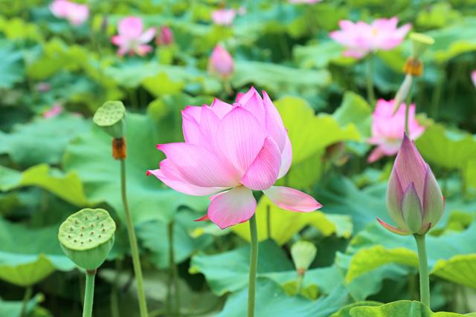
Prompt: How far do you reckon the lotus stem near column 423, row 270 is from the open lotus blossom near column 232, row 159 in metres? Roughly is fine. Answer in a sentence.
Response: My estimate is 0.3 m.

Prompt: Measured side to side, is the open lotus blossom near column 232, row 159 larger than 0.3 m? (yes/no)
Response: no

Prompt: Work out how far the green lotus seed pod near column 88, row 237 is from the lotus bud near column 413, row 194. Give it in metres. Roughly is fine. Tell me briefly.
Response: About 0.4 m, straight-line.

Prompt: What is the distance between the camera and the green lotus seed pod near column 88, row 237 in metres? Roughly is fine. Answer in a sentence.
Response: I'd say 1.3 m.

